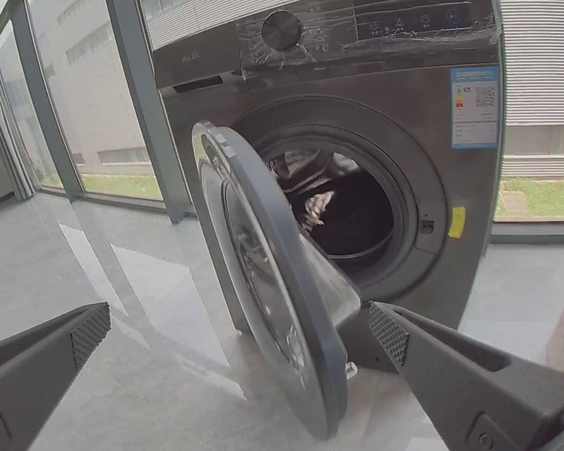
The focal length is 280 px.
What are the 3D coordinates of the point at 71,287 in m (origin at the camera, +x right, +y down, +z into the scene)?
(-0.999, 0.352, 1.131)

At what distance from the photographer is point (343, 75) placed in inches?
13.97

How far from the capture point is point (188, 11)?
0.97m

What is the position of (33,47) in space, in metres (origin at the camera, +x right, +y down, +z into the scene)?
(-2.078, -1.427, 1.430)

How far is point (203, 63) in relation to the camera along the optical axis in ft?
1.35

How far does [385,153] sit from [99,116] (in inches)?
76.46

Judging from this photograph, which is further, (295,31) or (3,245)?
(3,245)

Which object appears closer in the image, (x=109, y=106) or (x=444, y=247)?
(x=444, y=247)

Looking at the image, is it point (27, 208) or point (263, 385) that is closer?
point (263, 385)

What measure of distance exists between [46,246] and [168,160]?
3.632 feet

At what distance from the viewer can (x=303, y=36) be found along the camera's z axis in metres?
0.34

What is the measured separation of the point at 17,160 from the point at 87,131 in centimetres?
159.0

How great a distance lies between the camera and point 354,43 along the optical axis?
319mm

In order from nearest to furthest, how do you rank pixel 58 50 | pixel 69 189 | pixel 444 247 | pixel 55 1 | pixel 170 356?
pixel 444 247 → pixel 170 356 → pixel 55 1 → pixel 58 50 → pixel 69 189

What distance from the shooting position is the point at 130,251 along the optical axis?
1.36 metres

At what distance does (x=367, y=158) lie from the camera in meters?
0.42

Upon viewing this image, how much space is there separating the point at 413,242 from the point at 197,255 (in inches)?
40.10

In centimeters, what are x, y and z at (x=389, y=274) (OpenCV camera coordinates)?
(20.4, 9.7, 53.2)

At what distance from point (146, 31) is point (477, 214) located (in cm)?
155.0

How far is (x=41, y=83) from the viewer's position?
159.9 cm

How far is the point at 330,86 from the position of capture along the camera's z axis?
371mm

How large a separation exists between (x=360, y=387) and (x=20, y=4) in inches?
128.64

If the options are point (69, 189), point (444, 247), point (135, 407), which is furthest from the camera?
point (69, 189)
